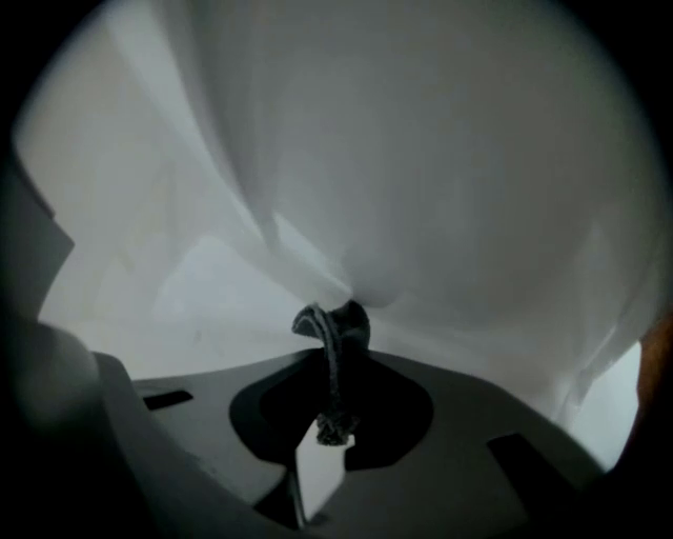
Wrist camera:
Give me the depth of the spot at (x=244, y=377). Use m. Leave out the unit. 0.06
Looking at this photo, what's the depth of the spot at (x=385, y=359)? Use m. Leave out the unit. 0.08
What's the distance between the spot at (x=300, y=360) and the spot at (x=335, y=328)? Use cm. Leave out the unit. 3
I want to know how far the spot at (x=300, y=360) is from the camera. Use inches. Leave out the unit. 3
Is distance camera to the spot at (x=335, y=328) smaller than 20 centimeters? yes
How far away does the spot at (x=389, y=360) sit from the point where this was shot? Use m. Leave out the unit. 0.08
